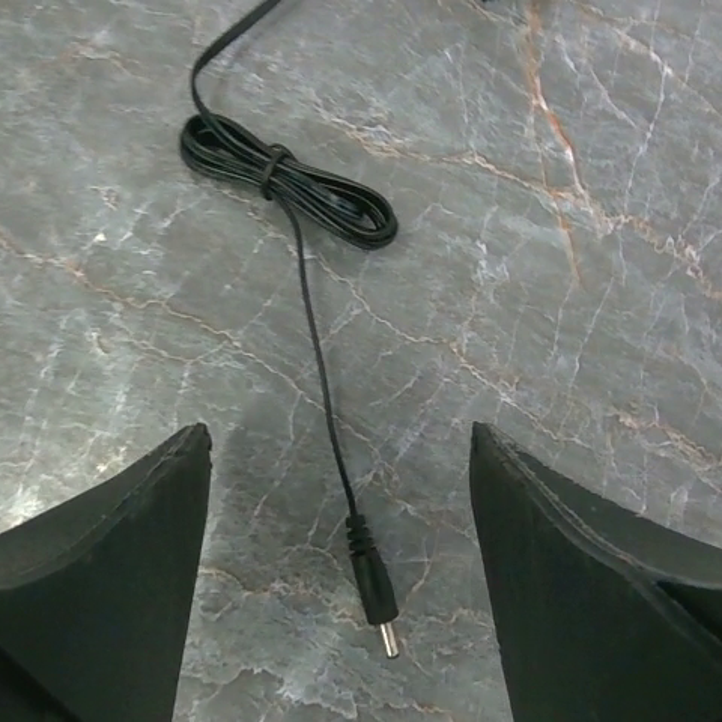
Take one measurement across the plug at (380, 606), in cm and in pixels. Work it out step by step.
Real span ≈ 3.6 cm
Edges: (354, 515), (395, 657)
Span in the image = √((395 − 354)² + (657 − 515)²) = 148 px
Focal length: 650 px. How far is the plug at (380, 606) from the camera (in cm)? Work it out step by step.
Depth = focal length × real span / span in the image = 650 × 3.6 / 148 = 15.8 cm
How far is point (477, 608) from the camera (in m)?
0.17
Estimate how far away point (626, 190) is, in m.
0.19
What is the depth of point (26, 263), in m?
0.17
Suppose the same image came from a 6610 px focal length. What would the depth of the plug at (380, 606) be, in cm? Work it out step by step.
Depth = focal length × real span / span in the image = 6610 × 3.6 / 148 = 160.8 cm
